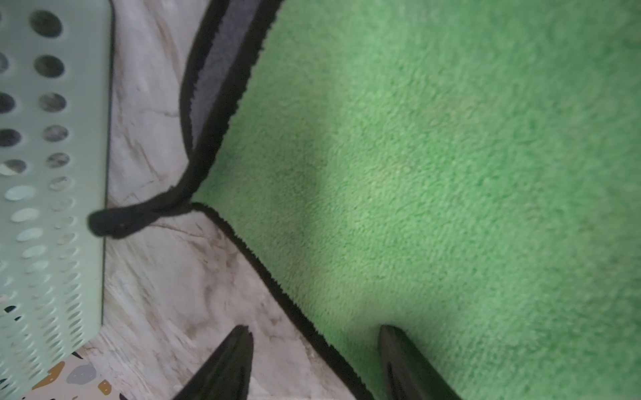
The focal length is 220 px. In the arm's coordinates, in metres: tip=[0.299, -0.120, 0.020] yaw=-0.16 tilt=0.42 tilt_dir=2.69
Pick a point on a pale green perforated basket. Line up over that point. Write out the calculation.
Pale green perforated basket: at (54, 34)
Spot straight below the gripper: (326, 315)
Error right in the picture ≈ -0.095 m
Error up in the picture ≈ 0.107 m
Picture right, in the arm's axes = (cos(yaw), sin(yaw)) = (cos(-0.16), sin(-0.16)) = (0.987, -0.159)
Picture up, in the arm's axes = (-sin(yaw), cos(yaw)) = (0.159, 0.987)
Move = error right × picture right + error up × picture up = -0.095 × (0.987, -0.159) + 0.107 × (0.159, 0.987) = (-0.077, 0.121) m
Goal = tip + move = (0.299, -0.120) + (-0.077, 0.121) = (0.222, 0.001) m
Length of the move = √((-0.077)² + 0.121²) = 0.143 m
Lined up to begin with (within 0.02 m)? 0.143 ≥ 0.02, so no
